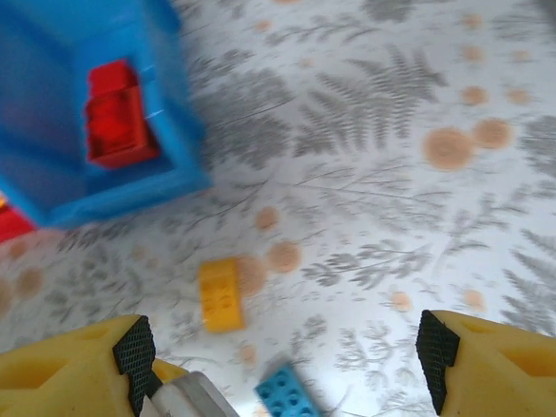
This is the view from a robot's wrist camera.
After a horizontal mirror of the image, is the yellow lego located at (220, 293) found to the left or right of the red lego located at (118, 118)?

Left

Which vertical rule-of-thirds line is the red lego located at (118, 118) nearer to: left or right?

Left

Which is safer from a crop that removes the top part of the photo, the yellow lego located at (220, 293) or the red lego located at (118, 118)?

The yellow lego

